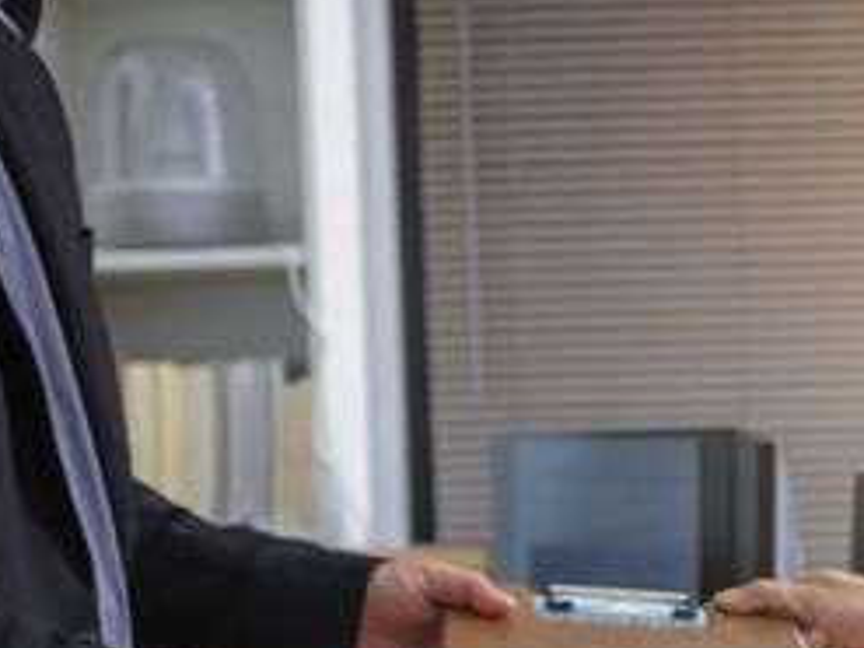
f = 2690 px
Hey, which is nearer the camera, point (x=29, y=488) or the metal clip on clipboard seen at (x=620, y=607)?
point (x=29, y=488)
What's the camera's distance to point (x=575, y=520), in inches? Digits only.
80.9
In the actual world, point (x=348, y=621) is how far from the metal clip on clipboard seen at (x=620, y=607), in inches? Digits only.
6.4
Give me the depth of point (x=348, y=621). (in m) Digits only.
1.571
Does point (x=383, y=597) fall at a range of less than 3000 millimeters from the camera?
yep
